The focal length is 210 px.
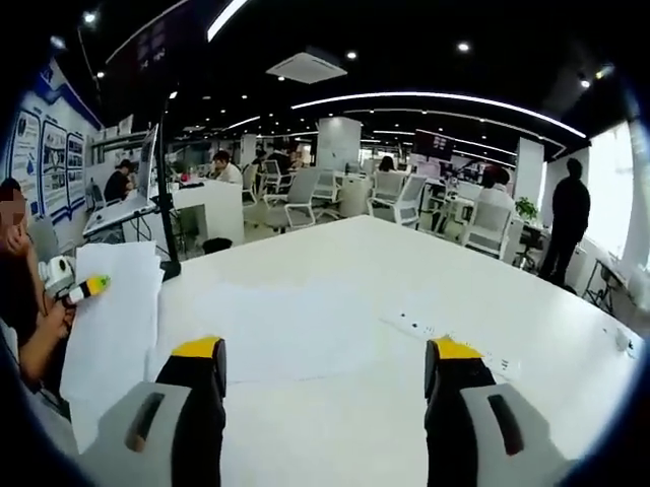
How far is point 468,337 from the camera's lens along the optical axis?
30.2cm

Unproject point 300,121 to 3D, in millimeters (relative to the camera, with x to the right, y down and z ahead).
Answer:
(-617, -3060, 4574)

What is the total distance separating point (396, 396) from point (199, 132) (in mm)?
5837

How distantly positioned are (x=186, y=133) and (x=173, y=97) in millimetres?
1117

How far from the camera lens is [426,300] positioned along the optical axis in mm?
410

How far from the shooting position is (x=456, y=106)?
320.3cm

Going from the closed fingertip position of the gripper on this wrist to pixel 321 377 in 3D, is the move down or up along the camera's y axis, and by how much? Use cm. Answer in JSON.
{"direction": "down", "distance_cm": 11.7}

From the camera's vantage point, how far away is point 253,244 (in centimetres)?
62.1

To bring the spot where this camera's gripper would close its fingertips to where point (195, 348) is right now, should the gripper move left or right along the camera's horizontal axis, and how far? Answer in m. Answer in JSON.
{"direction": "left", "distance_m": 0.074}

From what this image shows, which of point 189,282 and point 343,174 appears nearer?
point 189,282

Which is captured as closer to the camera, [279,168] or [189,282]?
[189,282]

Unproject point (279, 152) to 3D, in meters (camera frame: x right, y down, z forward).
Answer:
(-0.934, -1.919, 4.028)

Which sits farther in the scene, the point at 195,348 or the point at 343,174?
the point at 343,174

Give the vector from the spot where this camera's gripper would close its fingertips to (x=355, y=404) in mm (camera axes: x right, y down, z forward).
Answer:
(26, 137, 77)

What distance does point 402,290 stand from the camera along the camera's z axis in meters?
0.445

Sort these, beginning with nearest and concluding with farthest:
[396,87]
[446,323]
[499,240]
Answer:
[446,323], [499,240], [396,87]

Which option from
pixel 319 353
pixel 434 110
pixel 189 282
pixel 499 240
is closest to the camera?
pixel 319 353

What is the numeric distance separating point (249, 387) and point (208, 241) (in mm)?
1816

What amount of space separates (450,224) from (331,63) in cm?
341.5

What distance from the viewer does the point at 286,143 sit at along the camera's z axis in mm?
4561

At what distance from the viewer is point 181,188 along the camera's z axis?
1.595 metres

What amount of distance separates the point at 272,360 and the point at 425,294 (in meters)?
0.344

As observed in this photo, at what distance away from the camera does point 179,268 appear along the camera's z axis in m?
0.427

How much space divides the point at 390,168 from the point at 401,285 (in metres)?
3.488

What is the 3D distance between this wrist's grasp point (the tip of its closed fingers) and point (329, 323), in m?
0.229

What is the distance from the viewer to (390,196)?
3.368 meters

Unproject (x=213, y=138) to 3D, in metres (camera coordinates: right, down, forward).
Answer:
(-2.749, -2.657, 4.269)
